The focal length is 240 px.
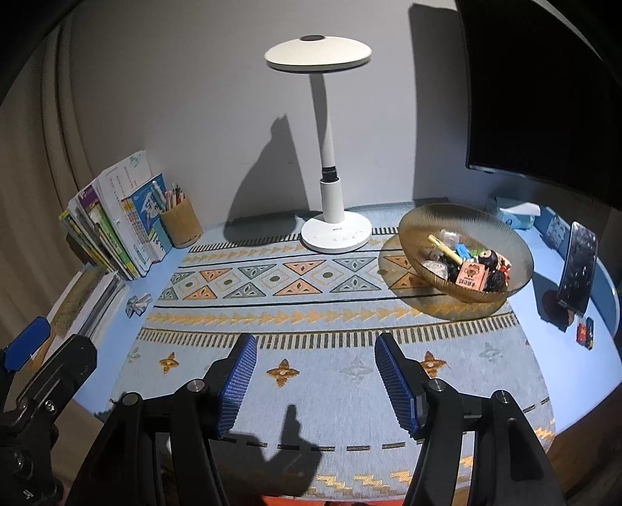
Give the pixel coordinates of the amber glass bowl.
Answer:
(423,217)

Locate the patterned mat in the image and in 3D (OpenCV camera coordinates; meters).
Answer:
(311, 311), at (-0.004, 0.056, 0.378)

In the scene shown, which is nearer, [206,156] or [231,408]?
[231,408]

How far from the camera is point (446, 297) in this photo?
1.167ft

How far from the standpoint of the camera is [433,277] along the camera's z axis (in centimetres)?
30.7

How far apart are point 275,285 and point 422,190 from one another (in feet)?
1.408

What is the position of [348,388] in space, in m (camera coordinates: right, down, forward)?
(0.044, 0.139, 0.275)

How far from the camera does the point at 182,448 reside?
0.152ft

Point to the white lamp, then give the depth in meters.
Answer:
(334, 230), 0.514 meters

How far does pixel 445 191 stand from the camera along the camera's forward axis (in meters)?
0.528

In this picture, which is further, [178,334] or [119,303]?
[119,303]

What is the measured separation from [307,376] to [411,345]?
148 mm

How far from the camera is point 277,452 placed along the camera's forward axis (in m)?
0.221

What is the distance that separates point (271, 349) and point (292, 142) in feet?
1.445

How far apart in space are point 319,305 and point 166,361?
0.277 metres

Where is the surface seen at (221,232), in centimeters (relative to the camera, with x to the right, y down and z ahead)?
(-25.1, -11.8, 61.8)

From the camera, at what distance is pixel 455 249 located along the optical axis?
1.375ft

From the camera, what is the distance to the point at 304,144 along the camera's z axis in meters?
0.489

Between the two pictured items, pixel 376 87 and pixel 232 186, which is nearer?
pixel 376 87

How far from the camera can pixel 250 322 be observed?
375 millimetres
